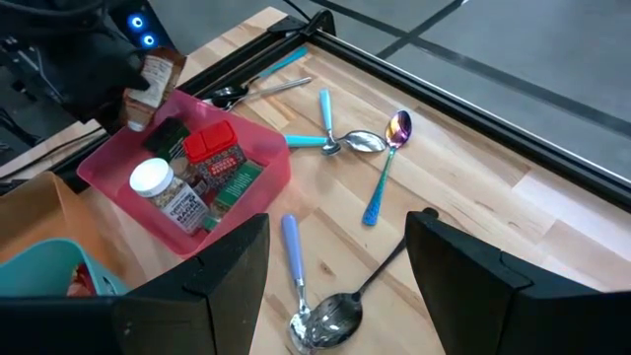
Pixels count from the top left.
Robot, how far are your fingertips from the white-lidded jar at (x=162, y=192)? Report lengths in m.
Distance is 0.296 m.
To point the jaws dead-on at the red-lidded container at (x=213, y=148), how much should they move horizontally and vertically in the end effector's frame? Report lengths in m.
Move 0.132 m left and 0.050 m down.
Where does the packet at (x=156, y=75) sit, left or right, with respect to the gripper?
For the packet at (x=156, y=75), it's left.
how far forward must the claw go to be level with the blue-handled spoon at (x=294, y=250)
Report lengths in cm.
The blue-handled spoon at (x=294, y=250) is 22.6 cm ahead.
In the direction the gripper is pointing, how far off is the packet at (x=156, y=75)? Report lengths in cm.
Roughly 30.8 cm.
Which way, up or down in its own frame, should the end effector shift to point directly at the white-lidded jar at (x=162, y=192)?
It's down.
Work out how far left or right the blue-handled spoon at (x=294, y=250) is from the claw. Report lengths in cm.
I'd say 3.3 cm left.
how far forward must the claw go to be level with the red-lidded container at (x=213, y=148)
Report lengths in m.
About 0.280 m.
